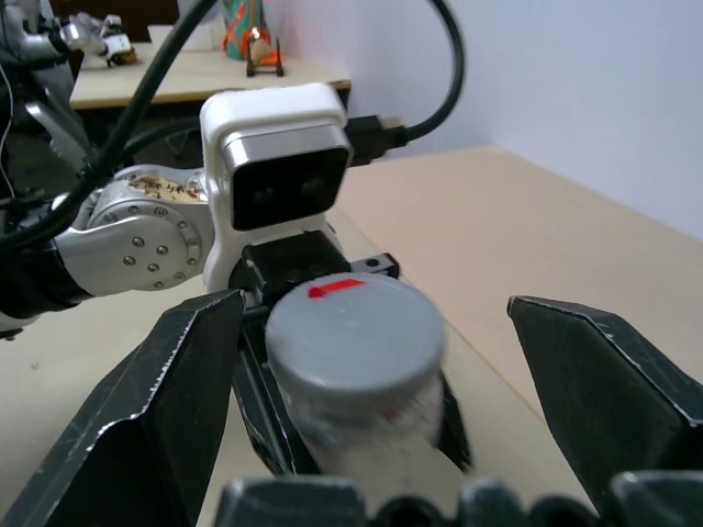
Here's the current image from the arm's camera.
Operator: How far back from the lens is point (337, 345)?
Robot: approx. 10.2 cm
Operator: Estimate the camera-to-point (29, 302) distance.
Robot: approx. 21.0 cm
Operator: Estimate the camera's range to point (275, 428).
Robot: approx. 11.5 cm
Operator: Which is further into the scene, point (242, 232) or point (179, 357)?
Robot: point (242, 232)
